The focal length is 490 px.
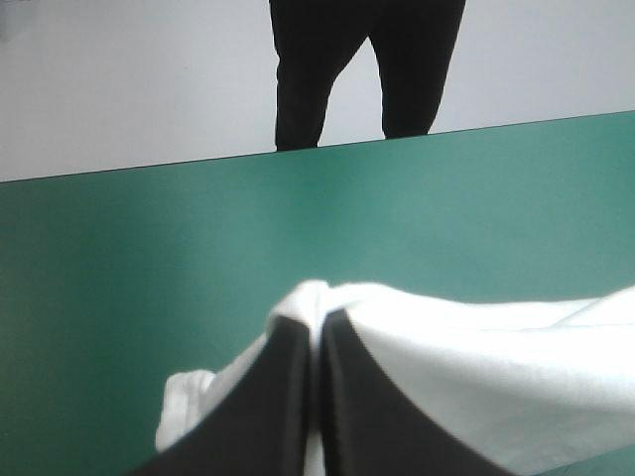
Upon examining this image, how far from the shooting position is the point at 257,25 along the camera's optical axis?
6.989 ft

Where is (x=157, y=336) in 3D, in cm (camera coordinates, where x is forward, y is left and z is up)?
(51.0, 16.1, -12.8)

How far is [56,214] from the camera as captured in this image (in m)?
0.583

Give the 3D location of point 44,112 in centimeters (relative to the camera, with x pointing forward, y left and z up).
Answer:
(173.3, 94.1, 35.4)

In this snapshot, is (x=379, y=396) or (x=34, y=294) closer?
(x=379, y=396)

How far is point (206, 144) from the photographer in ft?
5.688

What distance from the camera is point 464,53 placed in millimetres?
2137

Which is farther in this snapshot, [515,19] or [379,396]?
[515,19]

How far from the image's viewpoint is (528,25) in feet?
7.496

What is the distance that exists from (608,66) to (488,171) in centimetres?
191.5

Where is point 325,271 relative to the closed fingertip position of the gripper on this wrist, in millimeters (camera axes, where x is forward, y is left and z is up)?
(451, -13, -36)

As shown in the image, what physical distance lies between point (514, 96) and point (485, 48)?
30.0 cm

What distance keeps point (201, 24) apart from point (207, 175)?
66.06 inches

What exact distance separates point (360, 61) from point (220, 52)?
22.65 inches

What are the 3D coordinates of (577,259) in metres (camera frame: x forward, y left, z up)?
(0.613, -0.327, -0.057)

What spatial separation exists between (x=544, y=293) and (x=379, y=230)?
204 mm

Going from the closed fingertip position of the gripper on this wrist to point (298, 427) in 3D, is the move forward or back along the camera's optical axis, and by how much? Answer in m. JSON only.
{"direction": "back", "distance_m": 0.048}

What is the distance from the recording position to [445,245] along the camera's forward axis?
1.991 feet

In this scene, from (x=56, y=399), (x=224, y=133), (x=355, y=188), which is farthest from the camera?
(x=224, y=133)

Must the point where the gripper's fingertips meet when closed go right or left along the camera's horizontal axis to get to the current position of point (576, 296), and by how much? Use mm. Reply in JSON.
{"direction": "right", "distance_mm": 308}

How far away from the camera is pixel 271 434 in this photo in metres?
0.067

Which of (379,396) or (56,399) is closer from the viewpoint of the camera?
(379,396)

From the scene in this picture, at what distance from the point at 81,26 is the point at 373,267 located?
193.2cm

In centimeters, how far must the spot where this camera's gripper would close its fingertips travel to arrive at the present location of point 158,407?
41.3

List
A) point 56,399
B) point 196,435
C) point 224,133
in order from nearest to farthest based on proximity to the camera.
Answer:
point 196,435 → point 56,399 → point 224,133

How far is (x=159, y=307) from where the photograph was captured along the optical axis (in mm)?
528

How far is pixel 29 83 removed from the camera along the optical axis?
5.914 ft
